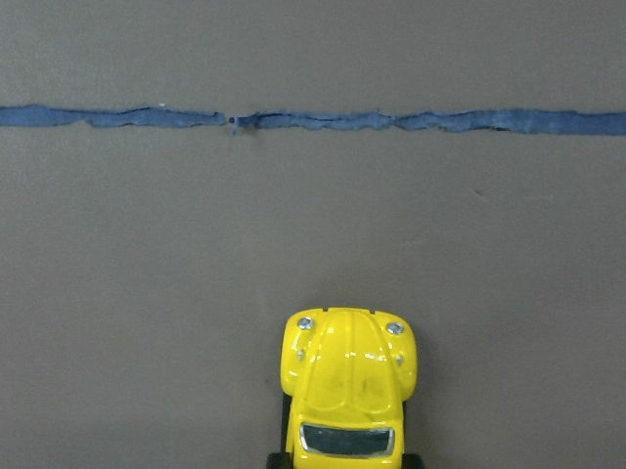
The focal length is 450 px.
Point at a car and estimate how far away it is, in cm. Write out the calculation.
Location: (348, 359)
Edge pixels: (282, 387), (415, 387)
Size in pixels = 415 - 282 = 133 px
True size: about 4.4 cm
Distance from the camera = focal length * true size / size in pixels = 450 * 4.4 / 133 = 14.9 cm
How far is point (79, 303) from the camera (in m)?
0.185
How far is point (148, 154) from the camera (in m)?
0.185
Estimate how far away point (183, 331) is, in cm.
18.2
